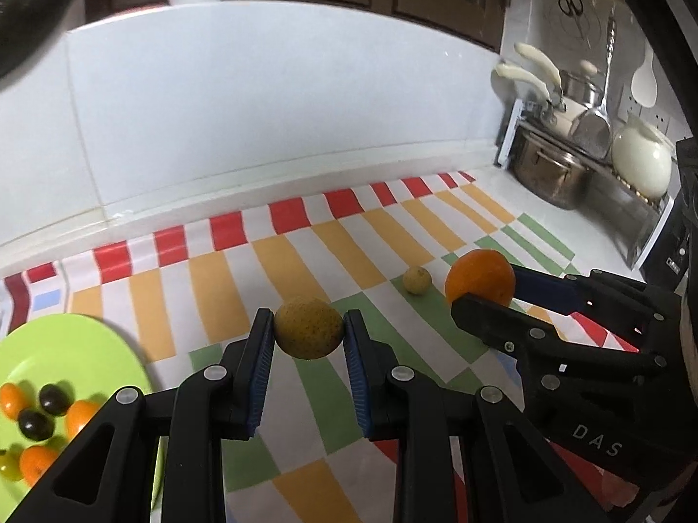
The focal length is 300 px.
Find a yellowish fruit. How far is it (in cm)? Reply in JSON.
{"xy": [307, 327], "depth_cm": 10.4}
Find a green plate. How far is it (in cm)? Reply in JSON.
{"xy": [73, 351], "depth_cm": 17.9}
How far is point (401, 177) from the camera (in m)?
0.427
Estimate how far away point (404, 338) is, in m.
0.232
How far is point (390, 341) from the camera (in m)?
0.230
